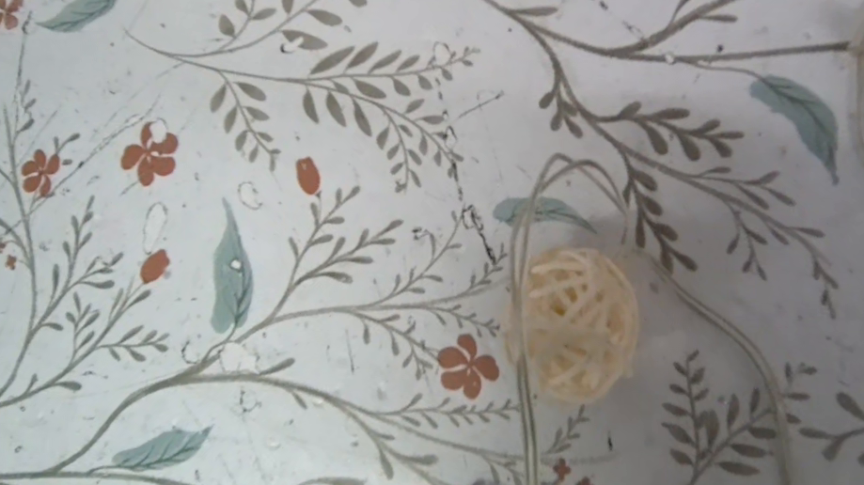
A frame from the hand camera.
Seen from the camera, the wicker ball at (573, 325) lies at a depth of 145 millimeters.
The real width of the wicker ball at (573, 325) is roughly 27 millimeters.
